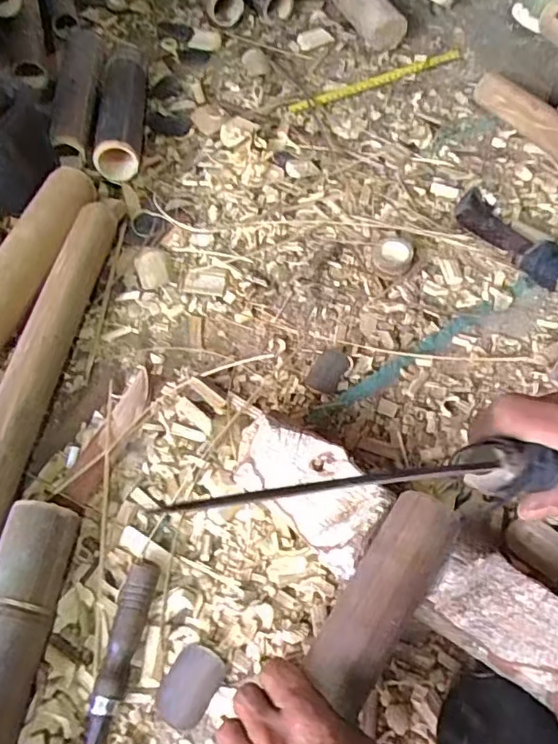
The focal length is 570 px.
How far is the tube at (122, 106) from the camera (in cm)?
79.4
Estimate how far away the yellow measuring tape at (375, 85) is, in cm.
86.9
